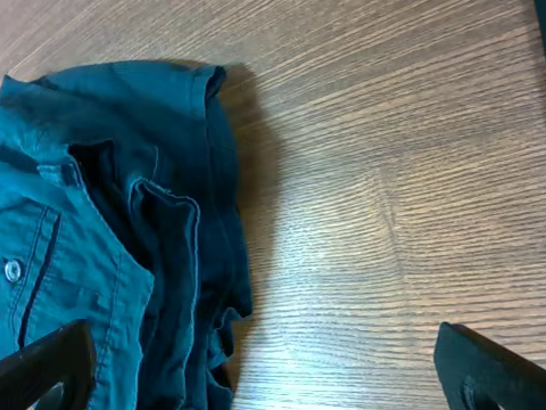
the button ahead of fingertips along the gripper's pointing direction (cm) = 10.7
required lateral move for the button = left
